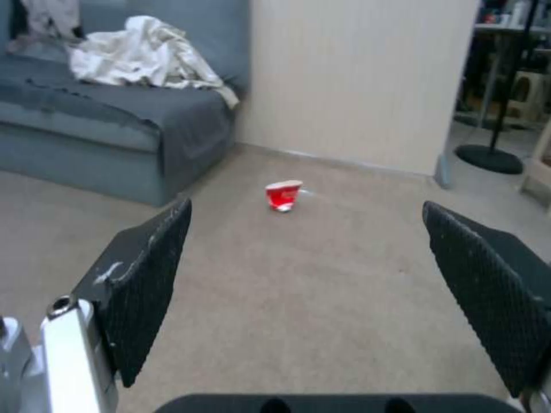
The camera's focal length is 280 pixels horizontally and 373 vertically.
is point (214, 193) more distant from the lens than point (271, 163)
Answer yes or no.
no
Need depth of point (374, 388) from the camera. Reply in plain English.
It's roughly 22.0 inches from the lens.
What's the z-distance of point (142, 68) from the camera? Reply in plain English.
46.2 inches from the camera.
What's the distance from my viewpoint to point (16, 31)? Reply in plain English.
Point (16, 31) sits about 57.1 inches away.
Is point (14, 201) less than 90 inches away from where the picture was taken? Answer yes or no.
yes
